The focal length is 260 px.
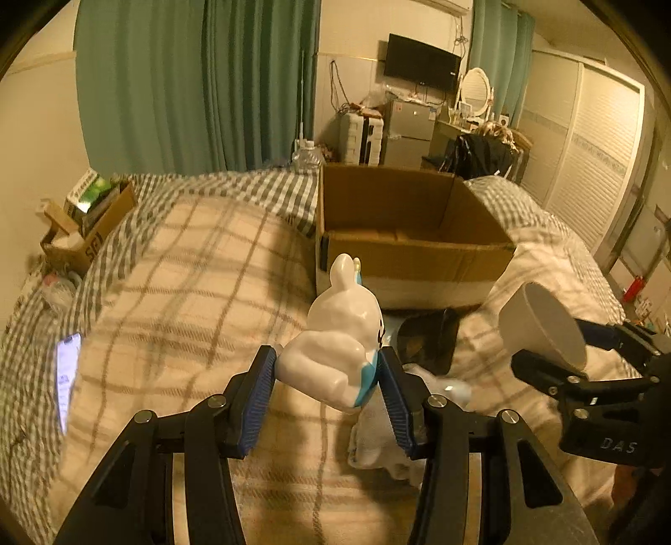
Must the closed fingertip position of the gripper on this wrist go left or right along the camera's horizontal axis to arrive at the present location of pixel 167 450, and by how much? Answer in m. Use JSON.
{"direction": "left", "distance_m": 0.048}

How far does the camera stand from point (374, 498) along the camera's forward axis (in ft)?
0.407

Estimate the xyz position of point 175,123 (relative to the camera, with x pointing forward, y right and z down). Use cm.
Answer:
(113.4, -91.4, -99.3)

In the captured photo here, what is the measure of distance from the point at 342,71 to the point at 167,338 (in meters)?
2.329

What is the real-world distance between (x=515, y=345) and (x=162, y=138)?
1.582m

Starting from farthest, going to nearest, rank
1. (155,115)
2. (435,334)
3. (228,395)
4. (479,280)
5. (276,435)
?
(155,115) → (479,280) → (435,334) → (276,435) → (228,395)

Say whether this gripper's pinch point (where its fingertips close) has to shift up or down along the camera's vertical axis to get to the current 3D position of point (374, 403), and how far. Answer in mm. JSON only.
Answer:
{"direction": "down", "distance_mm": 37}

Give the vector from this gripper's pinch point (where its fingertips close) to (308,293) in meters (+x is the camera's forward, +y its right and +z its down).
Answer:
(0.160, -0.019, -0.028)

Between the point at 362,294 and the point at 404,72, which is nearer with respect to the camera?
the point at 362,294

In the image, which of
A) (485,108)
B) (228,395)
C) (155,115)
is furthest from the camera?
(485,108)

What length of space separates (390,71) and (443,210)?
82.49 inches

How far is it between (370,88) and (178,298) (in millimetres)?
2330

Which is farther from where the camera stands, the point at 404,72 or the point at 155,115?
the point at 404,72

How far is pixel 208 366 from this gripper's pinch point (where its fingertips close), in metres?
0.104

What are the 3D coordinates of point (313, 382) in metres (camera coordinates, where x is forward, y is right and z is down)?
(0.097, -0.005, 0.038)

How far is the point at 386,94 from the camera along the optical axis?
5.462 feet

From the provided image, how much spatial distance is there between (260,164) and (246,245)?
7.136 ft

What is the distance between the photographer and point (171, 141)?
1146mm

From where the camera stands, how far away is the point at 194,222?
11.10 inches

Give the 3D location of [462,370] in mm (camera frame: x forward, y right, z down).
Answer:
(226, 139, 85)

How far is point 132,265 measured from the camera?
261 millimetres

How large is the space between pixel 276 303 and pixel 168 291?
10.6cm

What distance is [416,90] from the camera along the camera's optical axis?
170.8 cm

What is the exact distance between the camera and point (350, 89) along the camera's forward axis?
1.711 m

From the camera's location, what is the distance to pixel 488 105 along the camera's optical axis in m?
1.707

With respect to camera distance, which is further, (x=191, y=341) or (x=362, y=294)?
(x=191, y=341)

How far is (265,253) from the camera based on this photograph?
301 mm
